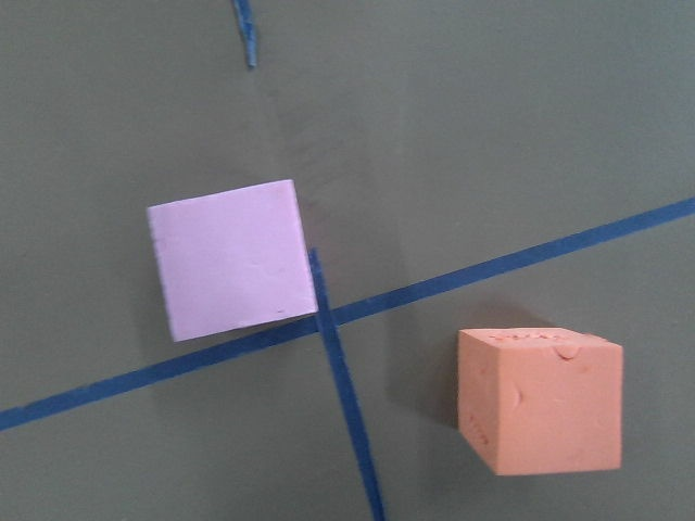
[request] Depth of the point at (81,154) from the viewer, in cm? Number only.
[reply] 26.7
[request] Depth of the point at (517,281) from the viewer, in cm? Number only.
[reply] 29.5
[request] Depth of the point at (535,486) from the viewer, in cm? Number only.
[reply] 29.8
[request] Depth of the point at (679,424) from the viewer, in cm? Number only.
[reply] 30.8
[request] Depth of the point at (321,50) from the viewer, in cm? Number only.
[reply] 28.0
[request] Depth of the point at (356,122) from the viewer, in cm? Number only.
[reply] 28.4
